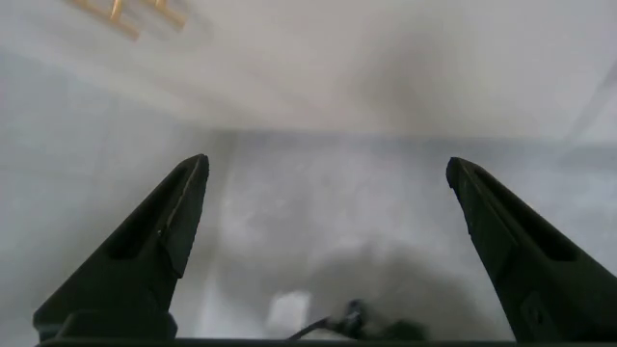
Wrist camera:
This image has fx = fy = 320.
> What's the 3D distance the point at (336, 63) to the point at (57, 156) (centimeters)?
64.1 cm
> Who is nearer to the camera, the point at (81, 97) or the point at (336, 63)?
the point at (336, 63)
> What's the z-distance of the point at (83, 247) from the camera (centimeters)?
72.2 cm
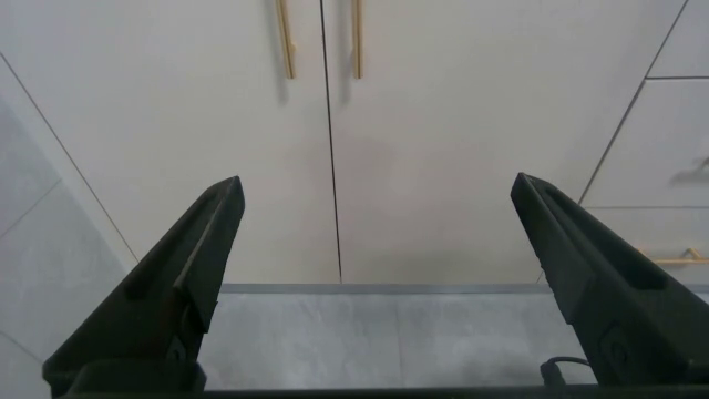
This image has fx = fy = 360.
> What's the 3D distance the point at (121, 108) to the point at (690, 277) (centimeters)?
104.4 cm
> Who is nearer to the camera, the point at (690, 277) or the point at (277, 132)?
the point at (277, 132)
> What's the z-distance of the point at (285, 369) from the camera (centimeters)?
72.5 cm
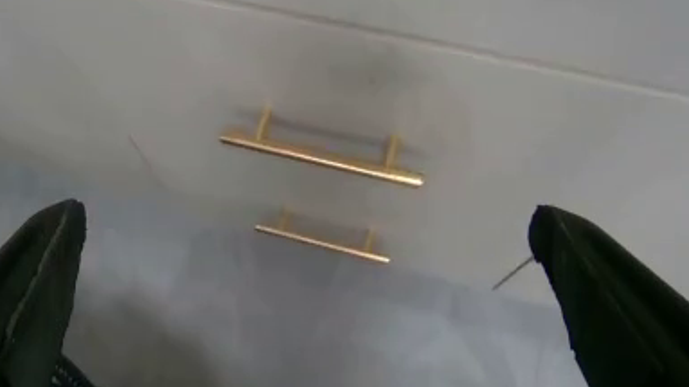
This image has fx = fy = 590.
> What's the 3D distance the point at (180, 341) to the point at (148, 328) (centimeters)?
5.1 cm
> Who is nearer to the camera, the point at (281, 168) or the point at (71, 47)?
the point at (71, 47)
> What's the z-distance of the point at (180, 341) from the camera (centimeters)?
80.1 cm
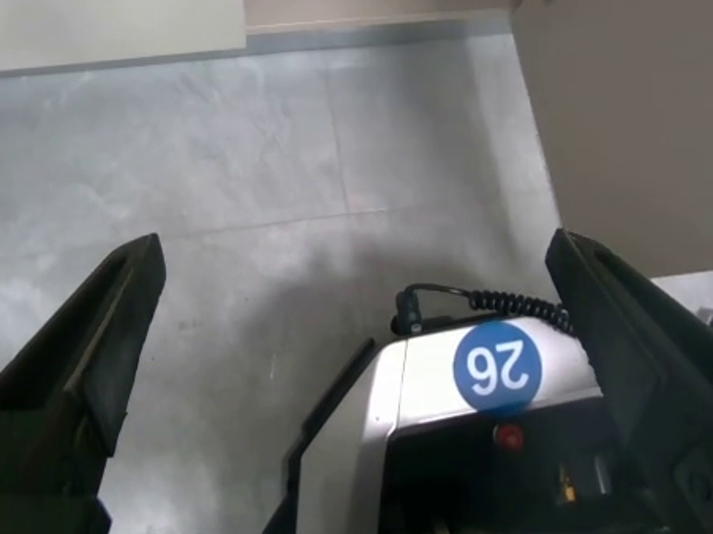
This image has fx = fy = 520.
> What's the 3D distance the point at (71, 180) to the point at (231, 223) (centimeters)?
24.0 cm
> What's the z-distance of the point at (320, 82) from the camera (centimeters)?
81.3 cm
